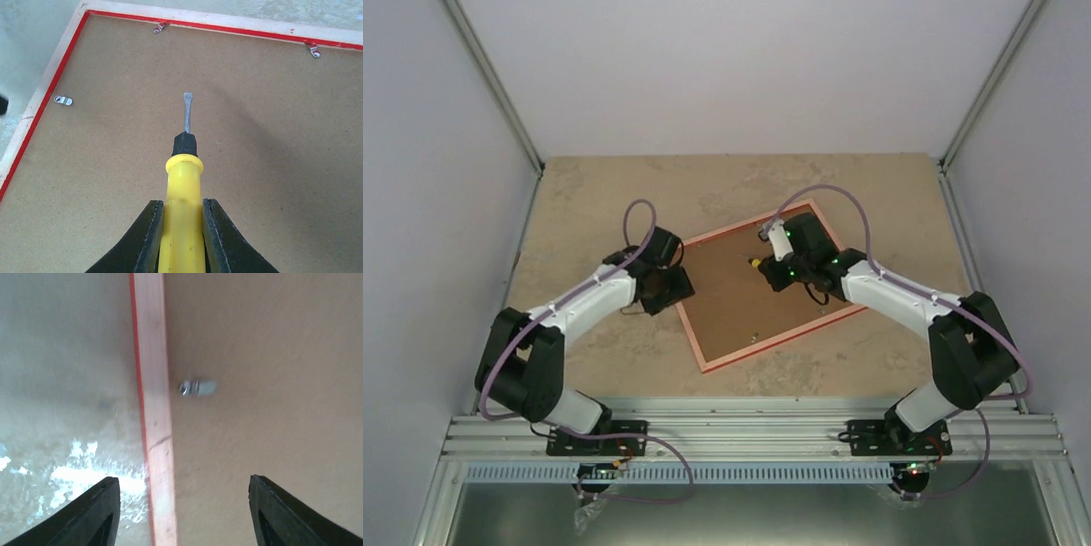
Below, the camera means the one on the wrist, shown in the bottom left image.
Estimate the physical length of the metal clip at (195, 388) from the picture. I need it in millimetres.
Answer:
25
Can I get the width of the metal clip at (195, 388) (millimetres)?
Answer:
11
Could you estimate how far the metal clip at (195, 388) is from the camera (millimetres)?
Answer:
144
